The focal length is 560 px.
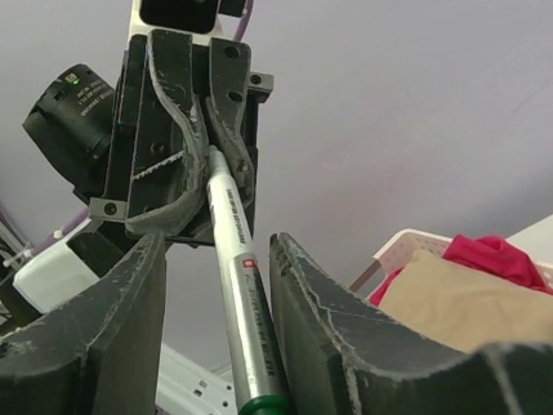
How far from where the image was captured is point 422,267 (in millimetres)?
672

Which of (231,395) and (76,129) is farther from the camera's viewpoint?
(231,395)

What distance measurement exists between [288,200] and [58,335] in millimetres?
738

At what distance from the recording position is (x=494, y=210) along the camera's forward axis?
0.864 metres

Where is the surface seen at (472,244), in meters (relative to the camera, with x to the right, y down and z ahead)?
(0.226, 0.042, 0.678)

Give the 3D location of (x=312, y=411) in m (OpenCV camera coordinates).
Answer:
(0.005, 0.030, 0.085)

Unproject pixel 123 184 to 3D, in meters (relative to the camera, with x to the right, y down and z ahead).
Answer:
(-0.075, -0.011, 0.264)

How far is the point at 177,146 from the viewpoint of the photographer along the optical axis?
0.813 ft

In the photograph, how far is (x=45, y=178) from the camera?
0.762 metres

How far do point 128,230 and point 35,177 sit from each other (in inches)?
23.29

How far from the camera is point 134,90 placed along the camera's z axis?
263 mm

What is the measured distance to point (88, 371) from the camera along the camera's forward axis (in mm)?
65

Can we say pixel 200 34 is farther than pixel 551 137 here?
No

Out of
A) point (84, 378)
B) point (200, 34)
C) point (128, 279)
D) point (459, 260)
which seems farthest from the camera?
point (459, 260)

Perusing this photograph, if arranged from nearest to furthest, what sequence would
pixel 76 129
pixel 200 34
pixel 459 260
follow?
1. pixel 200 34
2. pixel 76 129
3. pixel 459 260

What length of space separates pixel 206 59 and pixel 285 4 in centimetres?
47.1

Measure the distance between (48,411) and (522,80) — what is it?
83.2 cm

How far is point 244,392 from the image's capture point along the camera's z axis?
0.114m

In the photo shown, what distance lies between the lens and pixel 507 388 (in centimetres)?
3.6

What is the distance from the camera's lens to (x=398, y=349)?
3.02 inches

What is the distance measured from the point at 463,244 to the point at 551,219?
7.85 inches
